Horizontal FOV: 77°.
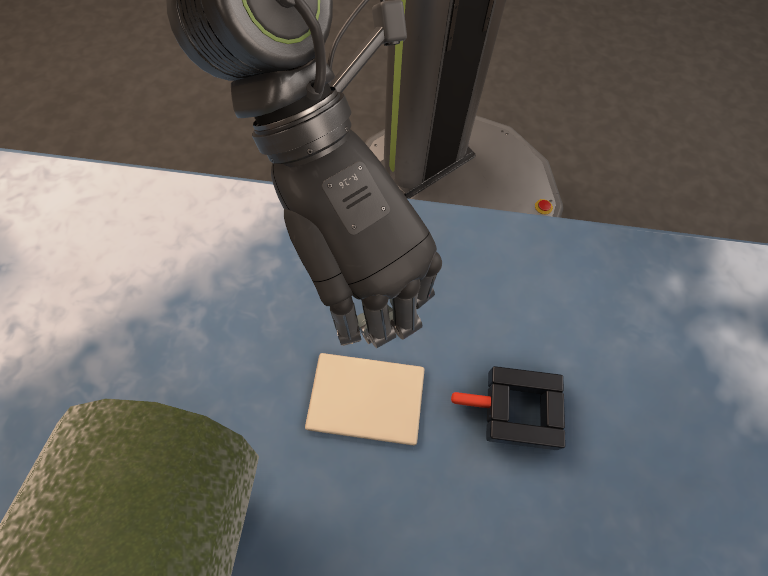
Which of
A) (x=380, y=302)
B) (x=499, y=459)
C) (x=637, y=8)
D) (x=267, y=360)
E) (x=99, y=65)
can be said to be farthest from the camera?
(x=637, y=8)

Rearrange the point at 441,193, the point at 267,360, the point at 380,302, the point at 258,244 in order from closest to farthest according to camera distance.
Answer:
the point at 380,302
the point at 267,360
the point at 258,244
the point at 441,193

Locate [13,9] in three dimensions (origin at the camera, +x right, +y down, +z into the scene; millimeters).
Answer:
(-1480, -1113, 1935)

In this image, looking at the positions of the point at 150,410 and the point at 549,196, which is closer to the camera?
the point at 150,410

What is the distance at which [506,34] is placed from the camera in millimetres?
1937

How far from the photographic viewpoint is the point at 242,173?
5.326ft

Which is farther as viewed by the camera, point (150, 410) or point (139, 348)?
point (139, 348)

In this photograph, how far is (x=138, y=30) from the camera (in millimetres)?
1900

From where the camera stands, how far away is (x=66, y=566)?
33.9 cm

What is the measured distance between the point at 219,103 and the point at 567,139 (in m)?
1.253

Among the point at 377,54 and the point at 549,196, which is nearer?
the point at 549,196

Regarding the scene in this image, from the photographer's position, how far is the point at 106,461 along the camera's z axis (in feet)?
1.284

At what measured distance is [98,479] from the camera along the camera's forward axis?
1.251 feet

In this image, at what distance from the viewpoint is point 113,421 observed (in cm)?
41.5

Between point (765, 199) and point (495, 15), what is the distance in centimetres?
129.0

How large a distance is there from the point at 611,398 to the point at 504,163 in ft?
2.829

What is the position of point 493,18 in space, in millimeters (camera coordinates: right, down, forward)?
(212, -522, 938)

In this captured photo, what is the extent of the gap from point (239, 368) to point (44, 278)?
31.6 centimetres

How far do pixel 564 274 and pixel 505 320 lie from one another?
4.65 inches

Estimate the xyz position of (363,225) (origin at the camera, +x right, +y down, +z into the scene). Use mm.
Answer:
(-14, -41, 320)

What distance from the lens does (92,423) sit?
0.414 meters

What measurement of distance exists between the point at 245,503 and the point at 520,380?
34.8 cm

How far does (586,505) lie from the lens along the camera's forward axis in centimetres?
57.4
